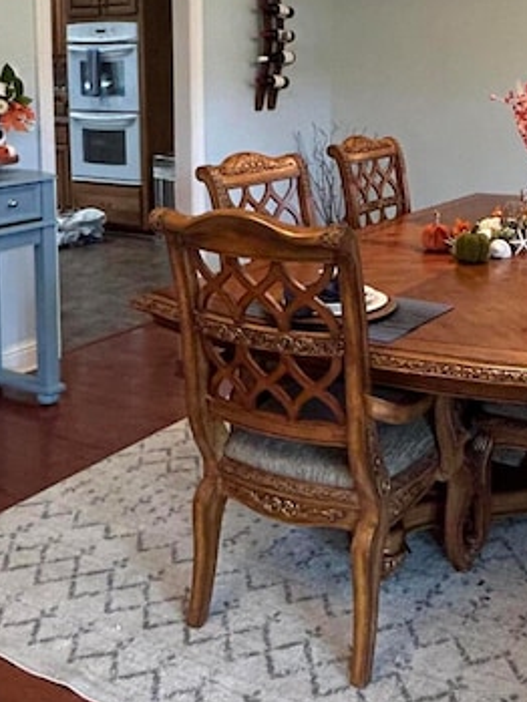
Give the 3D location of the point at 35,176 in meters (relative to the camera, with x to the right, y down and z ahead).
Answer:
(-0.86, -0.68, 3.49)

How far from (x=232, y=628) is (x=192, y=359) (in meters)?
0.67

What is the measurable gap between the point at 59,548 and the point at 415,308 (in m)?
1.24

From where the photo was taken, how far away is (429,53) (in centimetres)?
516

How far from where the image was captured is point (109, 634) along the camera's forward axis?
2.33m

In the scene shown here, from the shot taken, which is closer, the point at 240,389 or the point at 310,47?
the point at 240,389

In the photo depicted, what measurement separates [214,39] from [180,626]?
3313 mm

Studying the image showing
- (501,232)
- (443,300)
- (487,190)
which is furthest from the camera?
(487,190)

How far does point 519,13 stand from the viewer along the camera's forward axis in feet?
15.6

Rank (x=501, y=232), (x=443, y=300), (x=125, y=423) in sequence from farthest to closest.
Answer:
(x=125, y=423) → (x=501, y=232) → (x=443, y=300)

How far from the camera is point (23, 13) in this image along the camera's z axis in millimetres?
3736

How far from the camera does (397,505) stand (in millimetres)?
2049

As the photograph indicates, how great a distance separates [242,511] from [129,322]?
2065 mm

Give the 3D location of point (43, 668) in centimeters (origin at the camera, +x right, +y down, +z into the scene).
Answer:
(-46, 66, 223)

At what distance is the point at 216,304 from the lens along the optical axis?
1.95 m

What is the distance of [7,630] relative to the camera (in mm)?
2379

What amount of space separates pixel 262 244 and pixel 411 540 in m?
1.28

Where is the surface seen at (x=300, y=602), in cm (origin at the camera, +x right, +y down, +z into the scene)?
(11, 59, 239)

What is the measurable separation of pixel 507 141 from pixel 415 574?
10.6 feet

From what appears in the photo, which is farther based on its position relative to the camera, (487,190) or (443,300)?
(487,190)

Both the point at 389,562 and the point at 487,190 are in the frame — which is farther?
the point at 487,190

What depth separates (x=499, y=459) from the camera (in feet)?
9.89

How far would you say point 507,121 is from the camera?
495 cm
